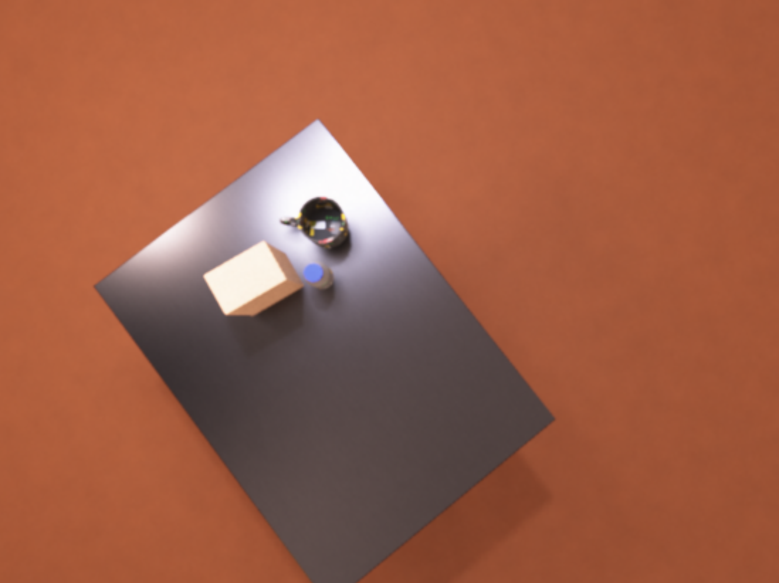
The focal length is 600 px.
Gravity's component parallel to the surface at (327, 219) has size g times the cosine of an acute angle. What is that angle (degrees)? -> 90 deg
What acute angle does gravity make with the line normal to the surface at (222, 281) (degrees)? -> 0 deg
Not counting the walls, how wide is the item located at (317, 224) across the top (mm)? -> 73 millimetres
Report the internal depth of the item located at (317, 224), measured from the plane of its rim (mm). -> 85 millimetres
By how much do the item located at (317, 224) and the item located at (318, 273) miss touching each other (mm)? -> 31 millimetres
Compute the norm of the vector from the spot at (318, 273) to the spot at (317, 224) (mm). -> 145 millimetres
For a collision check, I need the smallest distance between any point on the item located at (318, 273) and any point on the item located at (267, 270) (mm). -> 15 millimetres
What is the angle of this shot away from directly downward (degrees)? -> 3 deg
